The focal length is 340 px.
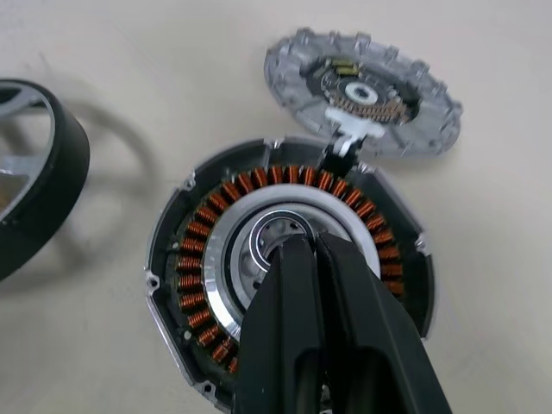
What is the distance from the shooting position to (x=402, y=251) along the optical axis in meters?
0.122

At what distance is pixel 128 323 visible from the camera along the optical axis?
119 mm

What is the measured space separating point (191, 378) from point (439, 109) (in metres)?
0.146

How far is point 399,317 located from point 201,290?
0.065 metres

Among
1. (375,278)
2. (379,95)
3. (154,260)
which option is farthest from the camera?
(379,95)

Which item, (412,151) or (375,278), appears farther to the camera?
(412,151)

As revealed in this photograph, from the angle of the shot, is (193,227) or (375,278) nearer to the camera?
(375,278)

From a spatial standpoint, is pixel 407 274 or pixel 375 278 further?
pixel 407 274

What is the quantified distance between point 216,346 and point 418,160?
122mm

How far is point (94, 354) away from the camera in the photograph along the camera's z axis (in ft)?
0.374

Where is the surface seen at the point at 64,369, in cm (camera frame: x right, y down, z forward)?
(-6.9, 5.3, 11.1)

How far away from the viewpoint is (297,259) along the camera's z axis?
78 mm

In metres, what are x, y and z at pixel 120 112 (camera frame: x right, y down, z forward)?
(-0.067, -0.042, 0.147)

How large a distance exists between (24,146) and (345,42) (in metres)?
0.153

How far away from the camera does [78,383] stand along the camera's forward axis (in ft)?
0.362

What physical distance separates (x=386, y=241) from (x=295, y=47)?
0.098 m

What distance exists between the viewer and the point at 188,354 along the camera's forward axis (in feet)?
0.326

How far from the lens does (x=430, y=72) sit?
18.1 cm

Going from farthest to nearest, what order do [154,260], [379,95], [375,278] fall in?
[379,95] → [154,260] → [375,278]

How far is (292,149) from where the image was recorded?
127 mm

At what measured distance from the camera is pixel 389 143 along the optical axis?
0.130m

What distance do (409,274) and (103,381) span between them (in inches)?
4.31

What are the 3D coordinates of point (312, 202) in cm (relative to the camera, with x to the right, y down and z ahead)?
(1.4, -0.2, 12.1)
